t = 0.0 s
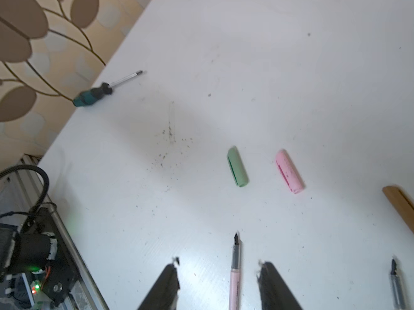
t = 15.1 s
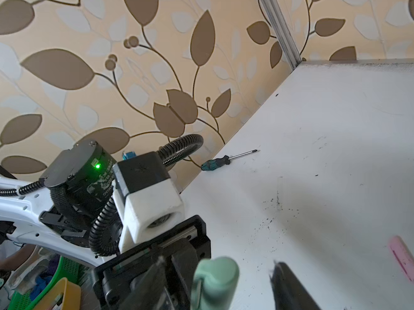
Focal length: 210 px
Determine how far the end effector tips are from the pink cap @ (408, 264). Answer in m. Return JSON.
{"answer_m": 0.336}
